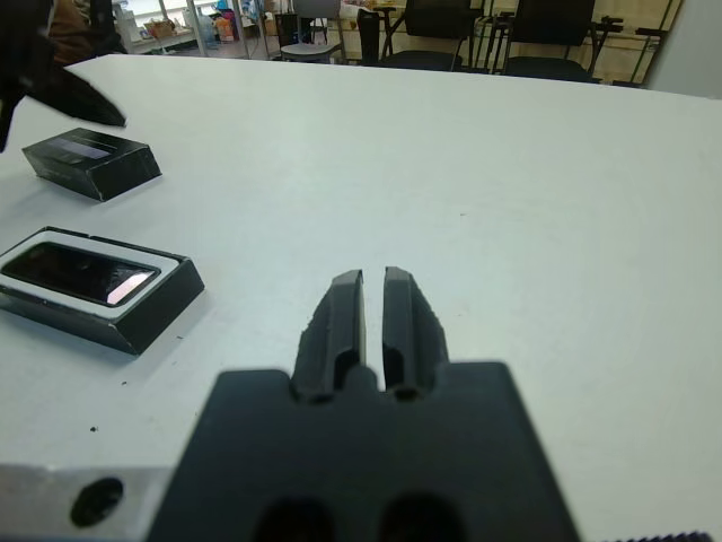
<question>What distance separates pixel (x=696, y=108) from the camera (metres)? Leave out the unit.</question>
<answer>0.429</answer>
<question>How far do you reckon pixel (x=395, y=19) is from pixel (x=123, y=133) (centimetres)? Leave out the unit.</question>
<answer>245.4</answer>
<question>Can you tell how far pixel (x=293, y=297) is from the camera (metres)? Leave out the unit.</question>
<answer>0.181</answer>
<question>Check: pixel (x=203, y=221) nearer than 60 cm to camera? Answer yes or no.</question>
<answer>Yes.</answer>
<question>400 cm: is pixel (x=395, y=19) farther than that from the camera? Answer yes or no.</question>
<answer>No.</answer>
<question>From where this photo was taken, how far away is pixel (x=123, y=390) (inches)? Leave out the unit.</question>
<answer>5.6</answer>
